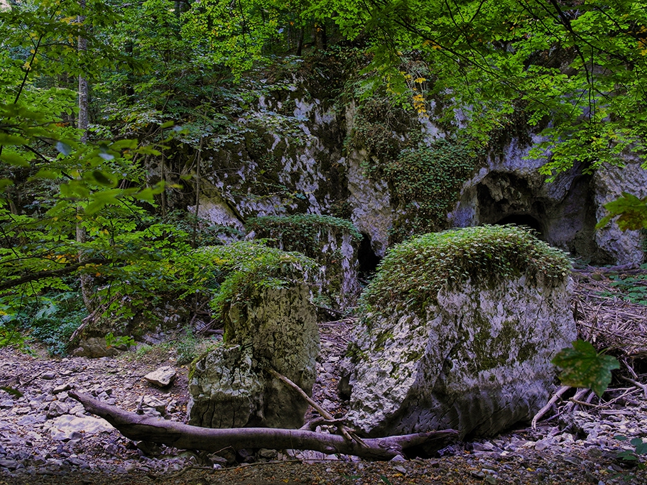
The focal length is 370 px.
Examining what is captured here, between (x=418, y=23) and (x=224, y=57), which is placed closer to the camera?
(x=418, y=23)

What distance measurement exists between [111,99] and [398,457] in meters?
10.0

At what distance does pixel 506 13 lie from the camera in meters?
2.26

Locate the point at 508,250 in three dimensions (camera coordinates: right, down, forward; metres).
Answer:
(2.32, 0.10, 4.61)

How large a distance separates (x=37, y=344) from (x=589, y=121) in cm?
746

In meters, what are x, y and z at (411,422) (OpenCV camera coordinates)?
(0.89, 1.82, 3.74)

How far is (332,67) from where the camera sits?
10.6 m

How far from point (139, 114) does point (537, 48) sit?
5347 mm

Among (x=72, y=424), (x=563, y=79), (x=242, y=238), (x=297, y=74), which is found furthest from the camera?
(x=297, y=74)

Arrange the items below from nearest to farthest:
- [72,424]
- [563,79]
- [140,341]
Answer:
[563,79] < [72,424] < [140,341]

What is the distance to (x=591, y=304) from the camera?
6.95m

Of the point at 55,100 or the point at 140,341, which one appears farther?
the point at 140,341

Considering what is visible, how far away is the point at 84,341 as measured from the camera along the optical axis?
5.66 metres

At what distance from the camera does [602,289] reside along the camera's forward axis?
807cm

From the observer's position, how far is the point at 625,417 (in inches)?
167

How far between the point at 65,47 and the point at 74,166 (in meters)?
1.78

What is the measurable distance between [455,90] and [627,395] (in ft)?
15.3

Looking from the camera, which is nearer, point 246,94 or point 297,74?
point 246,94

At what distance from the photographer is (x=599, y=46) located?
7.27 feet

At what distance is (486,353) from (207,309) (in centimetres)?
456

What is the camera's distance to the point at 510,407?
4.25 metres

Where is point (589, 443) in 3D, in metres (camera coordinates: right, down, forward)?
(2.63, 1.99, 3.60)

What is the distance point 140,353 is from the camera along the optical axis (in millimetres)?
5396
